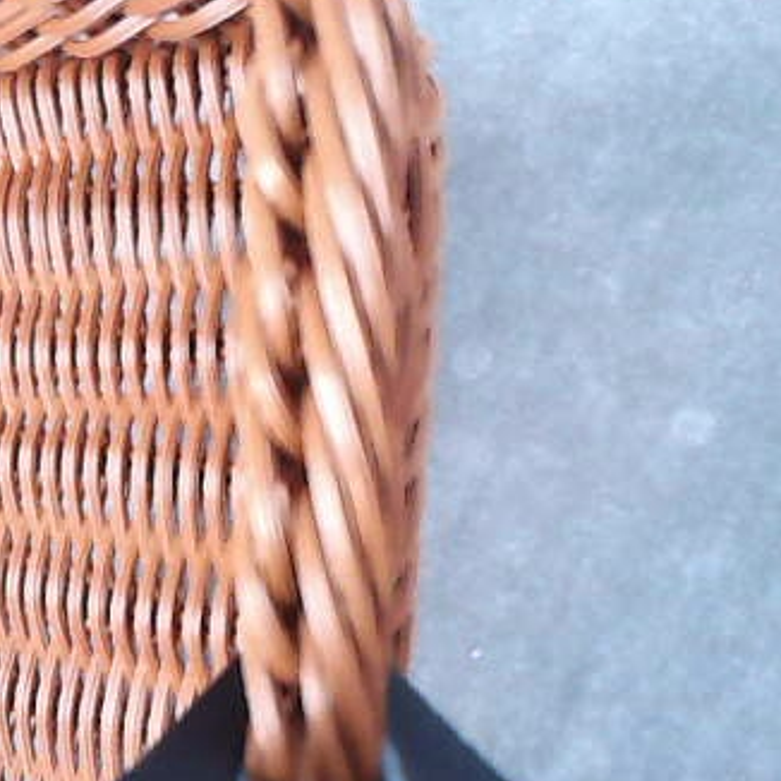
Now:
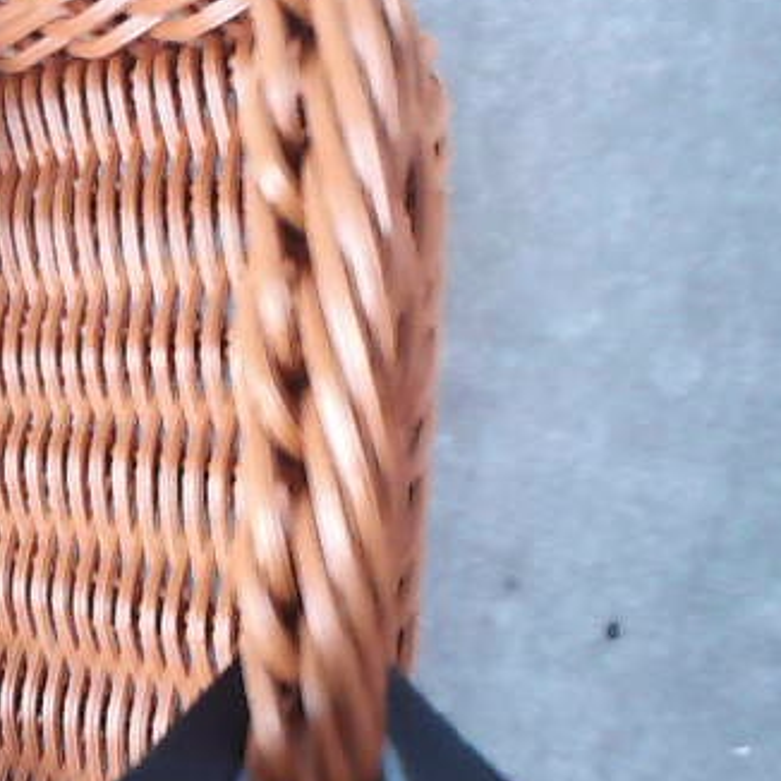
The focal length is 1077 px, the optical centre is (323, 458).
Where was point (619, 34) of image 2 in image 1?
[468, 96]
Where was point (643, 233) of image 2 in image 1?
[463, 252]
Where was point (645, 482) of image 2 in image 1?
[437, 444]
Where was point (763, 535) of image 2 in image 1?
[516, 492]
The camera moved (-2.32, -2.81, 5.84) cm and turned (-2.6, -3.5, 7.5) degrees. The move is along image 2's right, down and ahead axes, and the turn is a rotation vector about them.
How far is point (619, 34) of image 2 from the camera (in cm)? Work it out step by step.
Match in image 1: (468, 96)
Lens distortion: small
Without the rotation = (468, 96) rotated by (2.6, 3.5, -7.5) degrees = (485, 17)
Parallax in x = 485 - 619 = -134 px
Pixels from centre = 485 - 323 = 162 px
Depth = (focal length · move right - pixels from centre · move ahead) / parallax = (1077 · (-2.32) - 162 · 5.84) / (-134) = (-2498.64 - 946.08) / (-134) = -3444.72 / (-134) = 25.7 cm
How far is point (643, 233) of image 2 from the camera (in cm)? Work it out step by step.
Match in image 1: (463, 252)
Lens distortion: small
Without the rotation = (463, 252) rotated by (2.6, 3.5, -7.5) degrees = (500, 178)
Parallax in x = 500 - 643 = -143 px
Pixels from centre = 500 - 323 = 177 px
Depth = (focal length · move right - pixels from centre · move ahead) / parallax = (1077 · (-2.32) - 177 · 5.84) / (-143) = (-2498.64 - 1033.68) / (-143) = -3532.32 / (-143) = 24.7 cm
